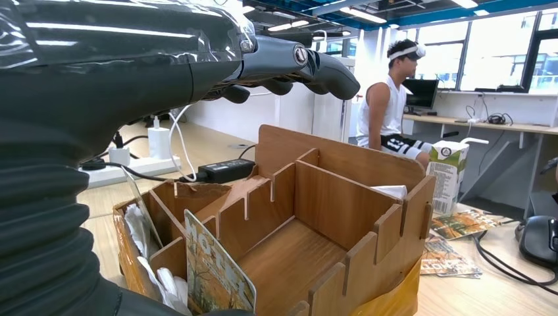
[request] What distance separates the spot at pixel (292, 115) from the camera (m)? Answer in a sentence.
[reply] In this image, the depth of the spot at pixel (292, 115) is roughly 0.514 metres.
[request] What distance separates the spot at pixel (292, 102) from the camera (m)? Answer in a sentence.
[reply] In this image, the depth of the spot at pixel (292, 102) is roughly 0.508 metres.
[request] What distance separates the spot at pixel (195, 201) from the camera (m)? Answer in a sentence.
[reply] In this image, the depth of the spot at pixel (195, 201) is roughly 0.278 metres.
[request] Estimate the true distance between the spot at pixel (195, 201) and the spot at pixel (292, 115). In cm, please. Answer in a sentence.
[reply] The straight-line distance between the spot at pixel (195, 201) and the spot at pixel (292, 115) is 28.4 centimetres.
